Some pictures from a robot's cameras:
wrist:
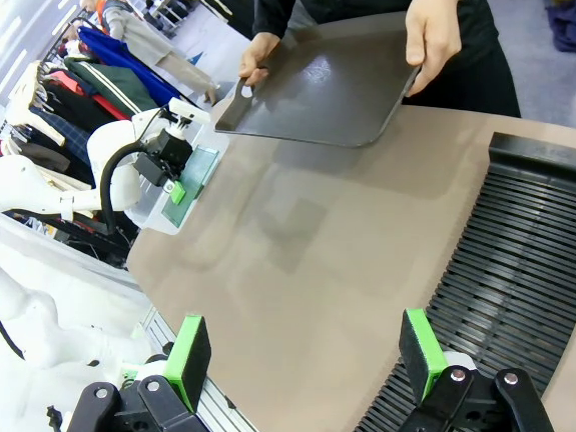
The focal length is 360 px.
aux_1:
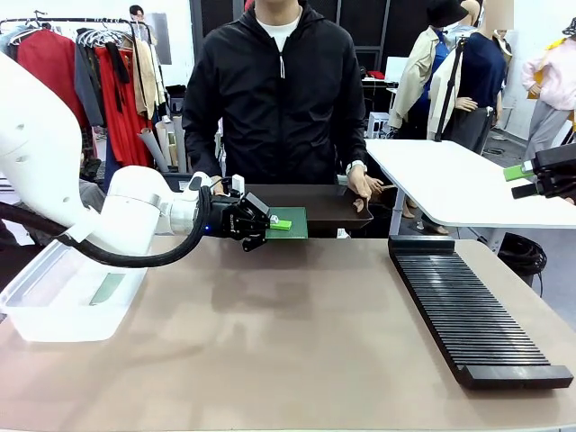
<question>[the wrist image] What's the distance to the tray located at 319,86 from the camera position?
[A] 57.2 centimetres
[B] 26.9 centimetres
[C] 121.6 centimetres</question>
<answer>A</answer>
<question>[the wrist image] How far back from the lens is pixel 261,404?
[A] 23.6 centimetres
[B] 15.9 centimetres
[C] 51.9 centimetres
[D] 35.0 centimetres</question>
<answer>C</answer>
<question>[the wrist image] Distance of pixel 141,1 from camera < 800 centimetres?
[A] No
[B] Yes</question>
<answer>B</answer>
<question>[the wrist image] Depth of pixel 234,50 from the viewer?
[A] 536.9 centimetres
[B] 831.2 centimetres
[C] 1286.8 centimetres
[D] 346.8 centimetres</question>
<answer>D</answer>
